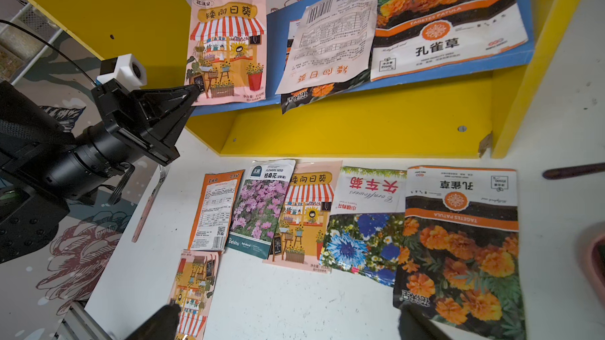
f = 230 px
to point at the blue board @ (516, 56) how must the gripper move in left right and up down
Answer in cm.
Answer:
17.8 right, 9.5 up
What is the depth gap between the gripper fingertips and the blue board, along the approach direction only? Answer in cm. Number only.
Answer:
13.6
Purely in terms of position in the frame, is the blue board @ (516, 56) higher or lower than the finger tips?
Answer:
higher
